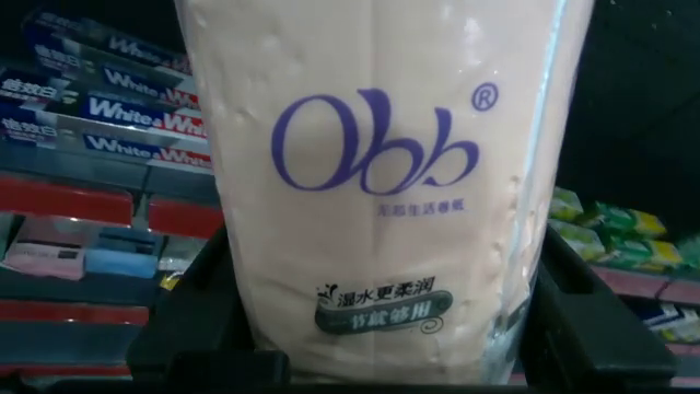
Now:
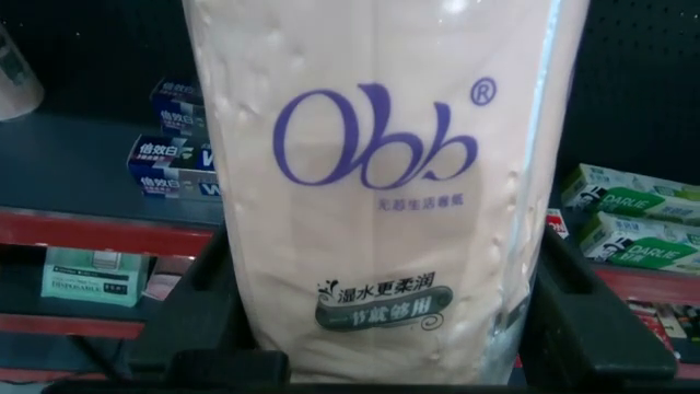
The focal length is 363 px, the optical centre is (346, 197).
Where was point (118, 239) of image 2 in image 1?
out of view
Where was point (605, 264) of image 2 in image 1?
hidden
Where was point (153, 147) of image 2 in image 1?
[22, 84]
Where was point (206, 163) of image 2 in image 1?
[93, 112]
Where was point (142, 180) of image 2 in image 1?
[4, 121]
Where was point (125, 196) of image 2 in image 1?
out of view
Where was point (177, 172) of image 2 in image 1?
[55, 118]
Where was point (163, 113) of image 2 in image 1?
[38, 47]
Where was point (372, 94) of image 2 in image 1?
moved
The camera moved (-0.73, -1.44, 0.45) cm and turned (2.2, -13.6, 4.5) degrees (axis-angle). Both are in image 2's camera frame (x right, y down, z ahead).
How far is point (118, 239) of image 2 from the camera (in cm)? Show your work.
In image 1: out of view, so can't triangulate
Depth ≈ 40.6 cm
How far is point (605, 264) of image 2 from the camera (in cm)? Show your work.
In image 1: hidden, so can't triangulate
Depth ≈ 42.9 cm
